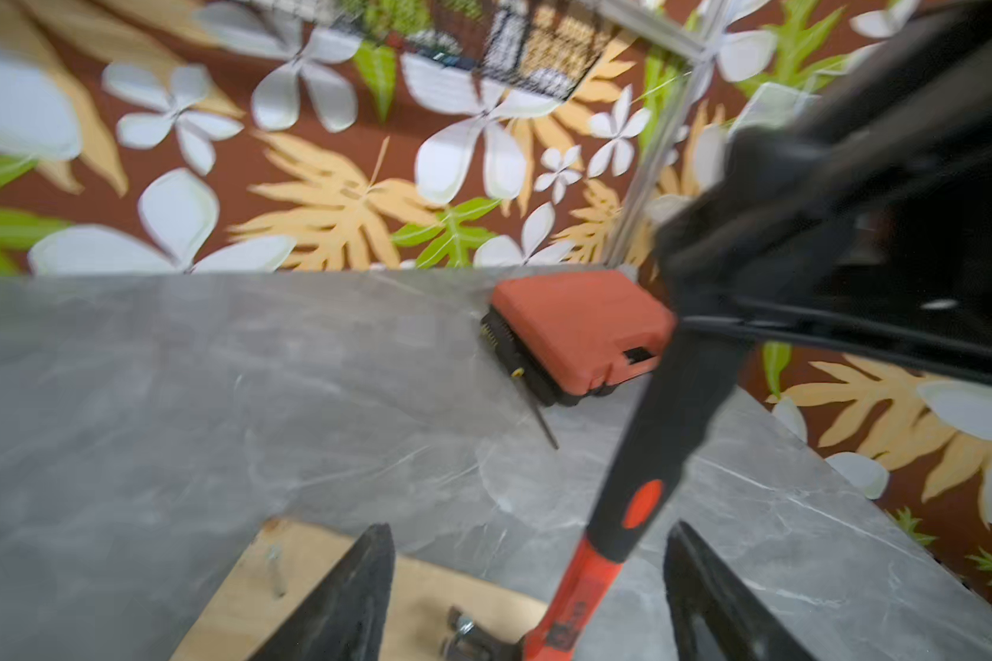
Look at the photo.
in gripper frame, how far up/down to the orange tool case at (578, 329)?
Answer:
14.6 cm down
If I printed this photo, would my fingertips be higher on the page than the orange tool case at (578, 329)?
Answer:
No
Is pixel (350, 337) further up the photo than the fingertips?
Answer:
Yes
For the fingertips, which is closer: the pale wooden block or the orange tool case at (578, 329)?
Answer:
The pale wooden block
